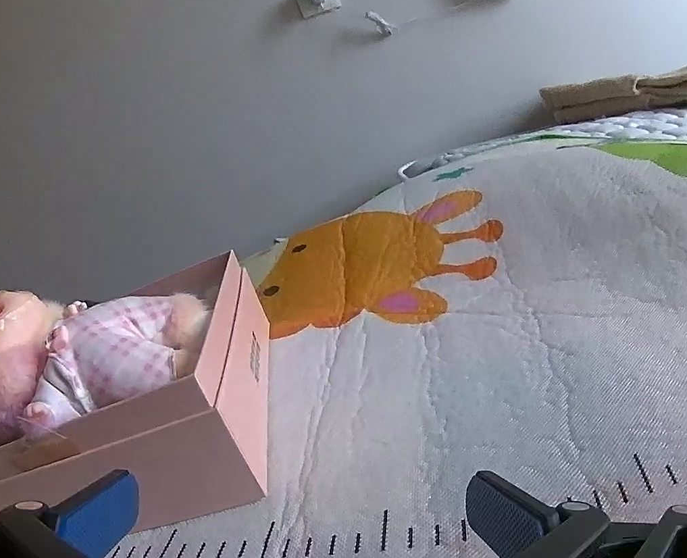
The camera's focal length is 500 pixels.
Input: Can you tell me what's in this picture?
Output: A plush toy in gingham clothes lies in an open pink box on a light mat with an orange giraffe design, with a plain grey wall behind and two gripper fingers at the bottom edge.
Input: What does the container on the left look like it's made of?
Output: It seems to be made of stiff cardboard.
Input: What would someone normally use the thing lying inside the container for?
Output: Playing with or cuddling
Input: is the camera less than 2.9 inches away from the pink box located at (x=132, y=440)
Answer yes or no.
Output: No.
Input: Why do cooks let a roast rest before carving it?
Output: Resting helps the meat hold on to its juices when it's cut.
